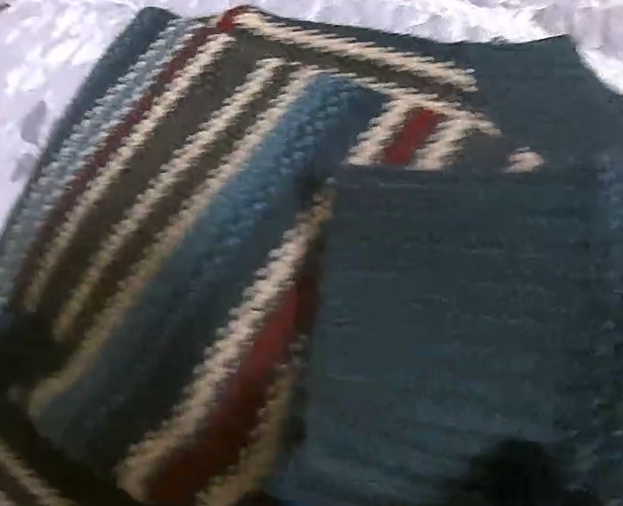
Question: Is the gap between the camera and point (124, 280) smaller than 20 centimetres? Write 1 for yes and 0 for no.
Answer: 1

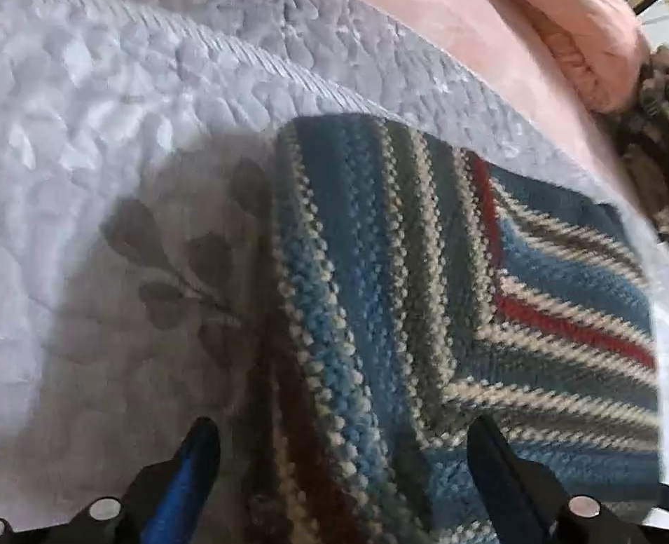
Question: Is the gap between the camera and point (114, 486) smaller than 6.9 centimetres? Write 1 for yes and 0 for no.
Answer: 0

